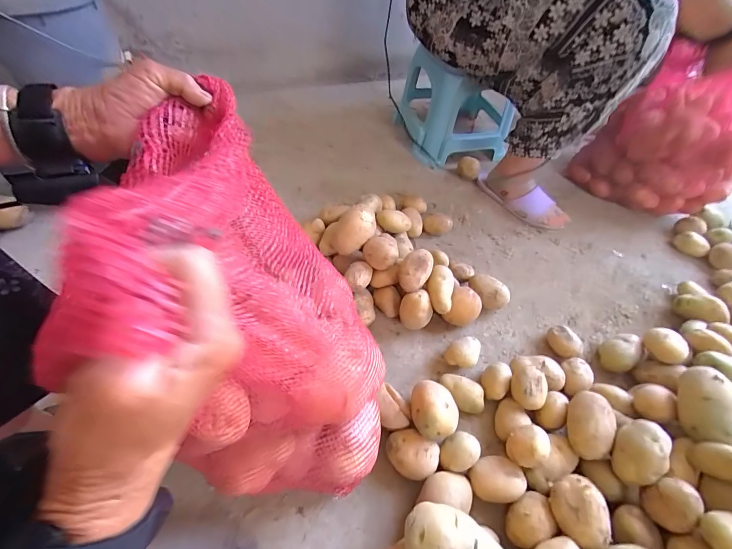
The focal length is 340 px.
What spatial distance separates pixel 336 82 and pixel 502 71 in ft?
2.609

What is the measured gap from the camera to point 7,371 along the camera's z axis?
0.853 feet

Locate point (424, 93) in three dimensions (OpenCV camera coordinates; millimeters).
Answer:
(197, -612, 1151)

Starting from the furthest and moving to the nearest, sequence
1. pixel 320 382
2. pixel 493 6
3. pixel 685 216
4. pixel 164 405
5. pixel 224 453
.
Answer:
pixel 685 216 > pixel 493 6 > pixel 224 453 > pixel 320 382 > pixel 164 405

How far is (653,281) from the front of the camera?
2.619 feet

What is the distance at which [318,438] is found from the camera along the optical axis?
42.1 centimetres

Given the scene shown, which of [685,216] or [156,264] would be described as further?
[685,216]

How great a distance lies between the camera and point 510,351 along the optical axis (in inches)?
25.60

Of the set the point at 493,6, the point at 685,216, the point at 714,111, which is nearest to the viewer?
the point at 493,6

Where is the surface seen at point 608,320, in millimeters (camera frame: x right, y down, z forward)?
(509, 96, 715)

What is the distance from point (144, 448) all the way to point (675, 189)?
3.712ft

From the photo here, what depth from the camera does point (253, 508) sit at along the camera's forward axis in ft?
1.518

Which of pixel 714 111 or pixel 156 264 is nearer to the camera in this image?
pixel 156 264

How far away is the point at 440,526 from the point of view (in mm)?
392

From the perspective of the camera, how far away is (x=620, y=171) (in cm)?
88.4

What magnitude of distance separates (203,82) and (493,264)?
2.200ft

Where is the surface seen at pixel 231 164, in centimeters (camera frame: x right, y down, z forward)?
(-10.5, -8.5, 26.5)

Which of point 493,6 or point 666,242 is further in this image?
point 666,242

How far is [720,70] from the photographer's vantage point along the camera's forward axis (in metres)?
0.693

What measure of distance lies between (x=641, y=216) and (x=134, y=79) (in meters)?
1.155

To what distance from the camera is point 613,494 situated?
47.6 centimetres

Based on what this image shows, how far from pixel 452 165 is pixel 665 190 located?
0.525 metres

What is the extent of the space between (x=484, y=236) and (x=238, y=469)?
27.53 inches
